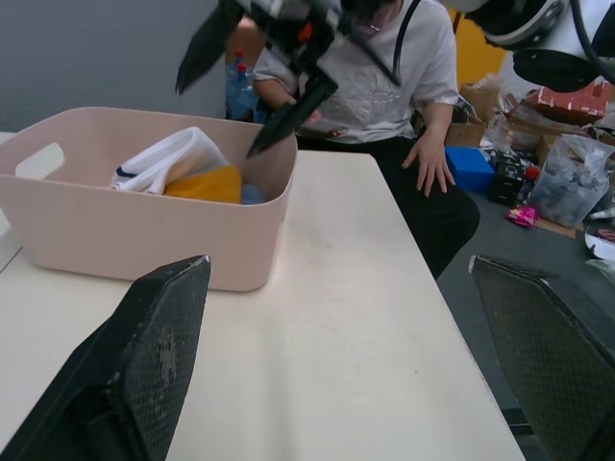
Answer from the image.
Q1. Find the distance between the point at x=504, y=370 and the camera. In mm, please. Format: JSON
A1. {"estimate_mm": 86}

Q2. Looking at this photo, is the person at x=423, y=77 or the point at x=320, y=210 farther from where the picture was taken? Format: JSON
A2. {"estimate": "person at x=423, y=77"}

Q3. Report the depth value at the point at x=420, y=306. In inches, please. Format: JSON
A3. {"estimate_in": 13.3}

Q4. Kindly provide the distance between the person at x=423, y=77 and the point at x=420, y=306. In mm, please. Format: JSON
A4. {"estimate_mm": 750}

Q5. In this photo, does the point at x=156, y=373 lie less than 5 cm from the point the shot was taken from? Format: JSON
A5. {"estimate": false}

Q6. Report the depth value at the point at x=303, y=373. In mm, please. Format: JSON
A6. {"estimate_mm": 270}

